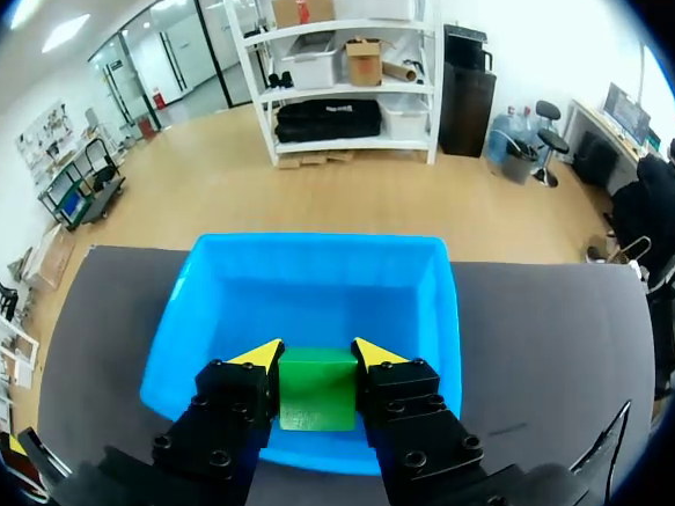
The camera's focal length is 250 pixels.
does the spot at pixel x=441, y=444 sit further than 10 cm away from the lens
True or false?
false
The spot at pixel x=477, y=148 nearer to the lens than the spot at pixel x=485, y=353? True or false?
false
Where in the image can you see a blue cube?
I can't spot any blue cube.
